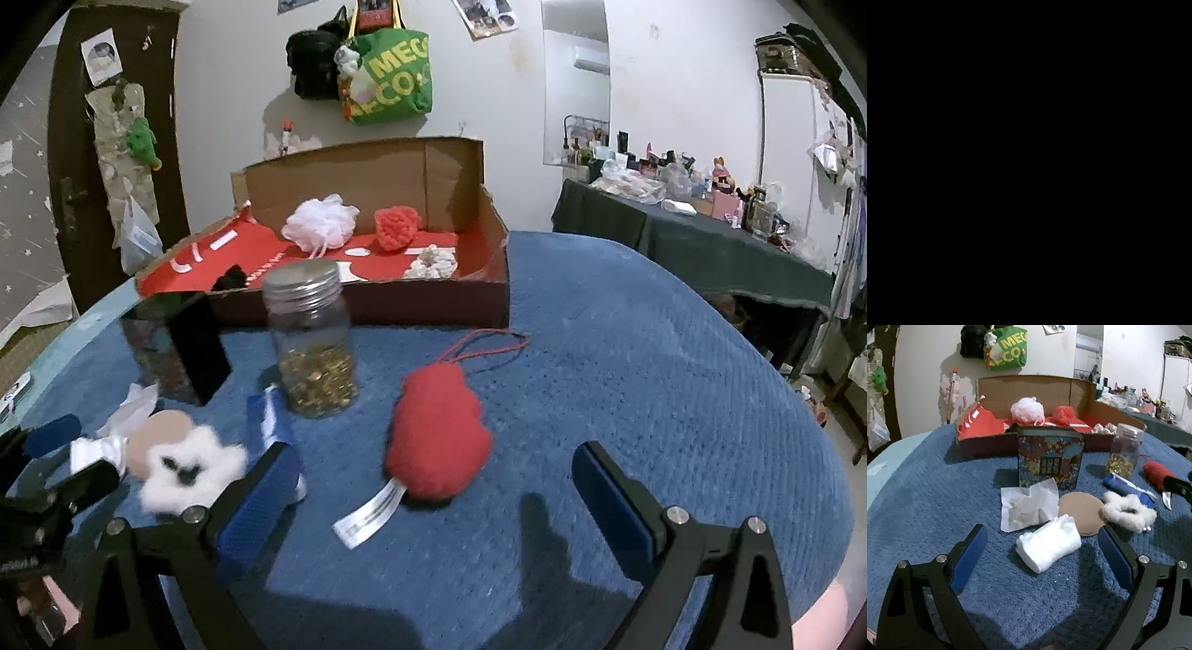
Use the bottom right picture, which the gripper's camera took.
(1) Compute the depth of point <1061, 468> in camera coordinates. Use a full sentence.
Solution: From the viewpoint of this photo, point <1061, 468> is 6.3in away.
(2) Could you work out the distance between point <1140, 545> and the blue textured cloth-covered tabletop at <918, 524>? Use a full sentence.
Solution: Between point <1140, 545> and the blue textured cloth-covered tabletop at <918, 524>, the distance is 8.7in.
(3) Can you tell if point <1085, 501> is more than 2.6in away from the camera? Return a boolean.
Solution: True
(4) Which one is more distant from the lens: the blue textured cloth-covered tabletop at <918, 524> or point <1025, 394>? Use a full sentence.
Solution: Out of the blue textured cloth-covered tabletop at <918, 524> and point <1025, 394>, the one further from the camera is point <1025, 394>.
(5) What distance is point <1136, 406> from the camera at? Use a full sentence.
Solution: The estimated depth of point <1136, 406> from the camera is 38.8in.
